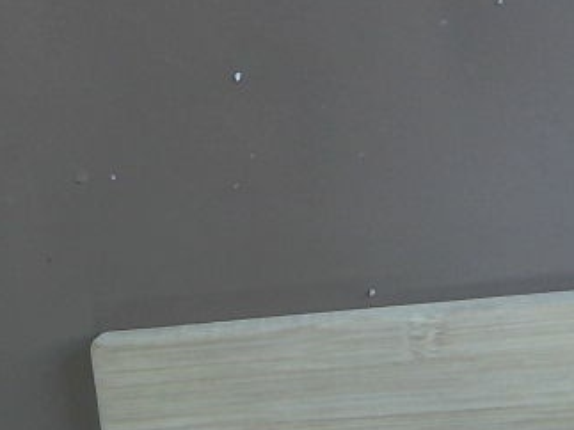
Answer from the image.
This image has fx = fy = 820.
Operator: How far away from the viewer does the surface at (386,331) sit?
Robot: 0.344 m
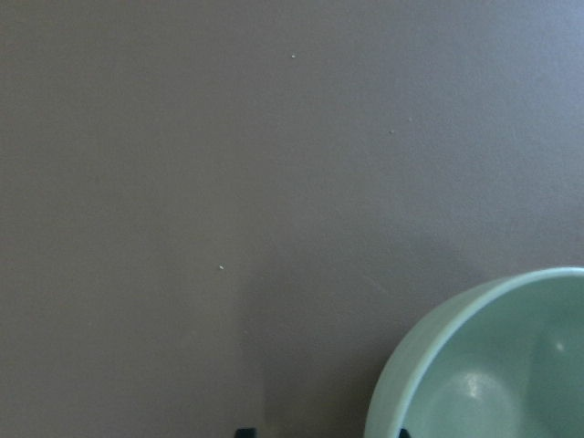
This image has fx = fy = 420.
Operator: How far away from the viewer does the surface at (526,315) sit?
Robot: 0.167 m
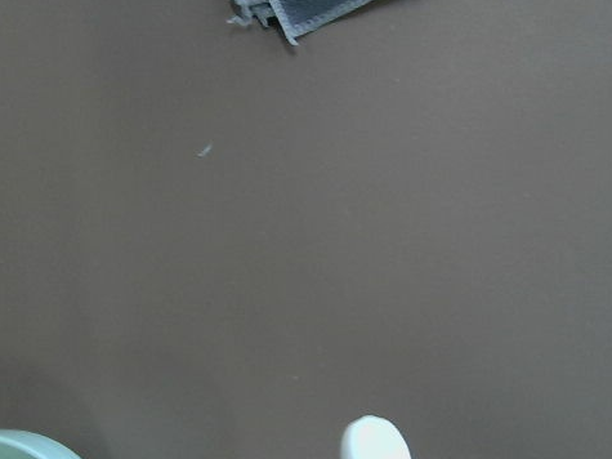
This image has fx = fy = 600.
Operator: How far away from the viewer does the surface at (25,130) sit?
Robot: 0.382 m
